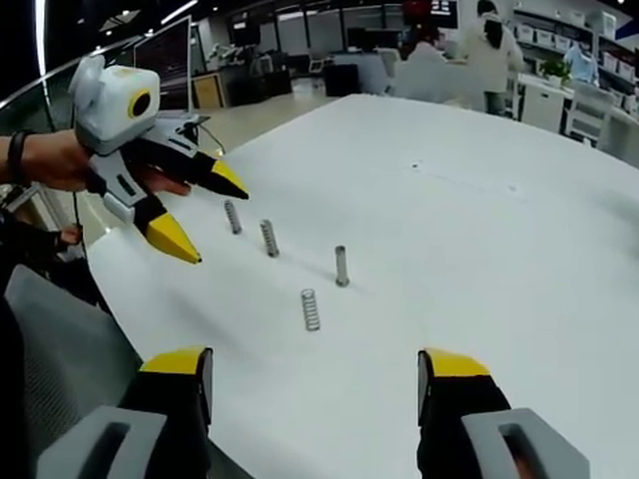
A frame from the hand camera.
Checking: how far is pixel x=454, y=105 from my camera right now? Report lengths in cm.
111.8
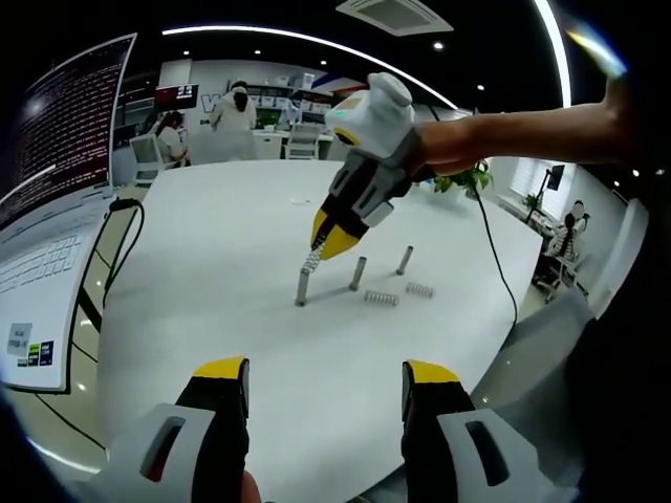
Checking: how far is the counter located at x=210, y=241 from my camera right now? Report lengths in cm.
38.7
